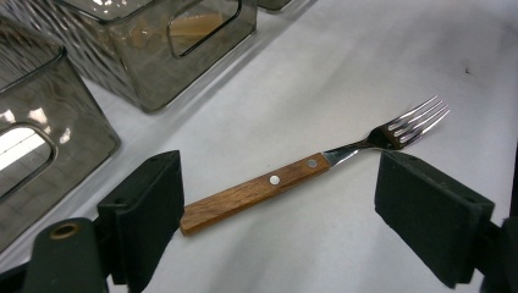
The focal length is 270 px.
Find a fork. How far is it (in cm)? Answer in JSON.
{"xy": [398, 133], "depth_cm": 19.9}
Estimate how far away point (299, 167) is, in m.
0.168
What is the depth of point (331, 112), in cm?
21.2
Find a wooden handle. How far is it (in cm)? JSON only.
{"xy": [209, 210], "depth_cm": 15.3}
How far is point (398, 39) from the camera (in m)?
0.273
